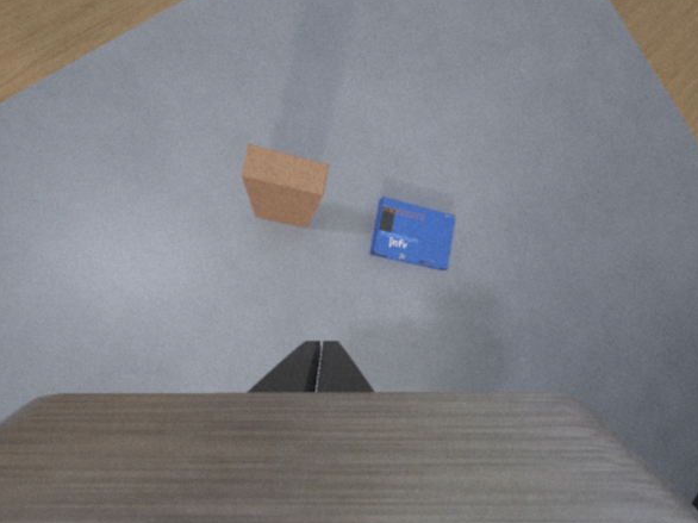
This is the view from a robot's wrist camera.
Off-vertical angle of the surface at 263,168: 90°
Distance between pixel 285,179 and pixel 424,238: 0.179 meters
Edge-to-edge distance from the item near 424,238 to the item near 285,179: 0.070 meters
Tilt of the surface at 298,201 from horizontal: 90°
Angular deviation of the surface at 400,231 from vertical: 90°
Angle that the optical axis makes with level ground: 76°
